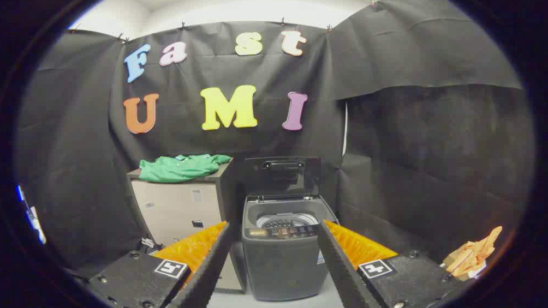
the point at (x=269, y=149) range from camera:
121 cm
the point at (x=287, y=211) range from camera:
81 cm
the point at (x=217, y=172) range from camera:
59 cm
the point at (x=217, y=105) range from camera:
104 cm
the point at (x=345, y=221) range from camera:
109 cm
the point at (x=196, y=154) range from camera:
111 cm
